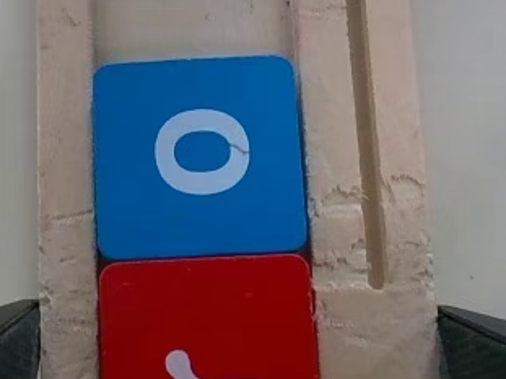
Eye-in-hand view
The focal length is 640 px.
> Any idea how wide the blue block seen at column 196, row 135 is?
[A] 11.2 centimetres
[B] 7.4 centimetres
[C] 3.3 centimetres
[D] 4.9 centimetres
[C]
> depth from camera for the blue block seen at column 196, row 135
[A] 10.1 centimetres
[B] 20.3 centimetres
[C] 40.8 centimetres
[A]
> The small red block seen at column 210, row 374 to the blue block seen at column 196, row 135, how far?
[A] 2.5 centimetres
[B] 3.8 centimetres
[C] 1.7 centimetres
[B]
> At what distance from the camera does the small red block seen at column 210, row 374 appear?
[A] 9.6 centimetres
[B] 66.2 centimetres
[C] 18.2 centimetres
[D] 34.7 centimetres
[A]
